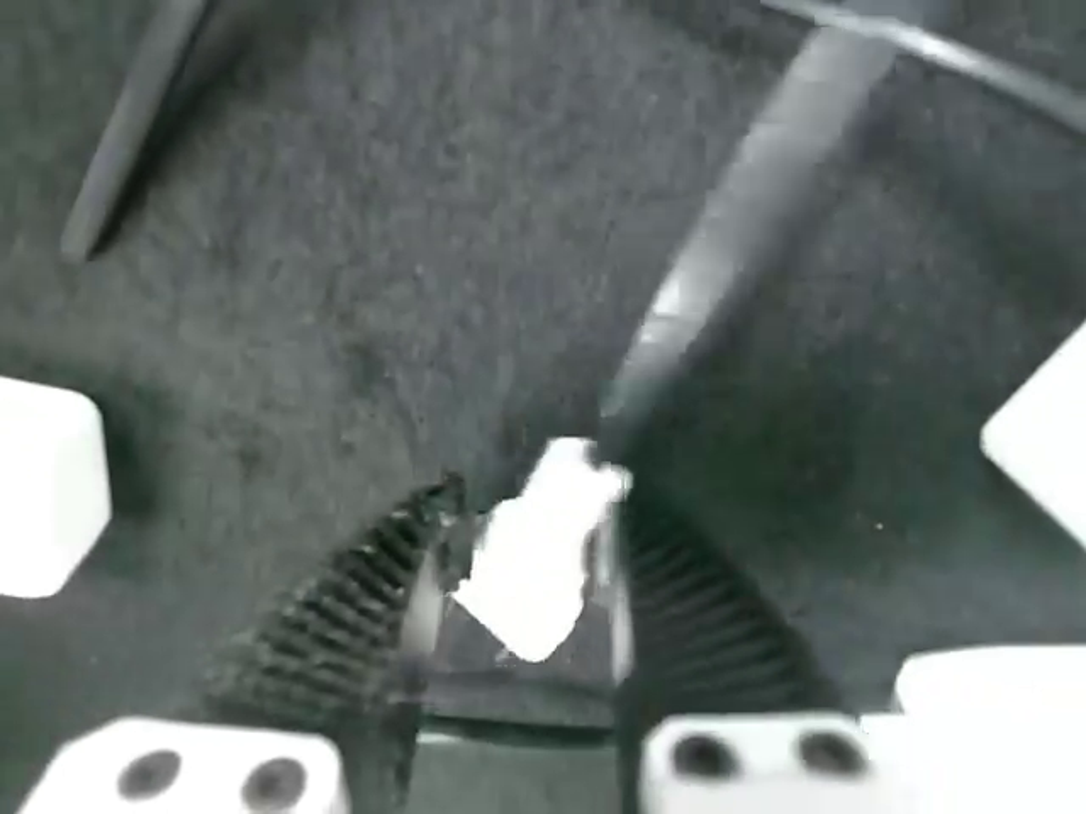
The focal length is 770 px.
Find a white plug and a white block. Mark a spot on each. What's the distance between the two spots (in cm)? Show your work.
White plug: at (538, 545), depth ≈ 12.5 cm
White block: at (43, 494), depth ≈ 13.3 cm
Gap across the image ≈ 8.5 cm
Depth gap = 13.3 - 12.5 = 0.8 cm
Distance = sqrt(gap across the image^2 + depth gap^2) = sqrt(8.5^2 + 0.8^2) = 8.5 cm
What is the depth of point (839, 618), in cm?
14.5
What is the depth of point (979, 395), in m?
0.122
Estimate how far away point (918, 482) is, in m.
0.130
